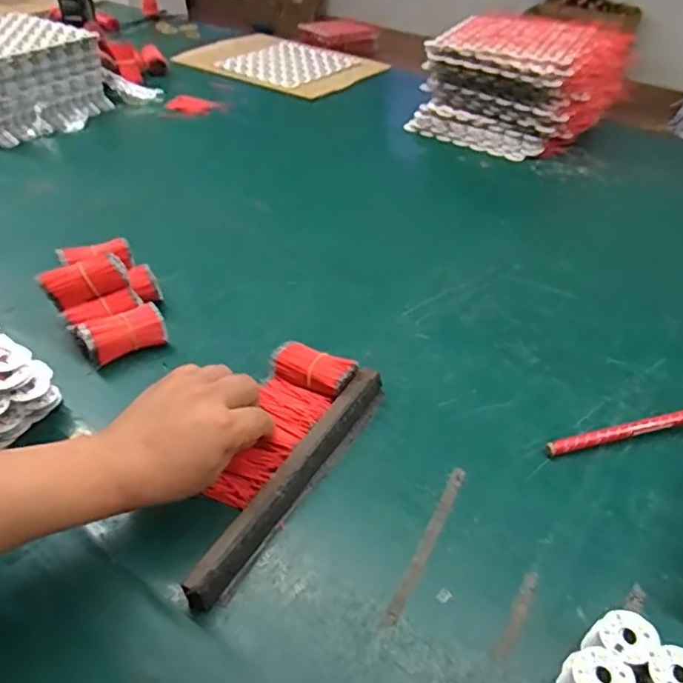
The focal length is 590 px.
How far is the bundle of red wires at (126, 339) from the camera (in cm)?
54.0
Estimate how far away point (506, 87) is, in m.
0.86
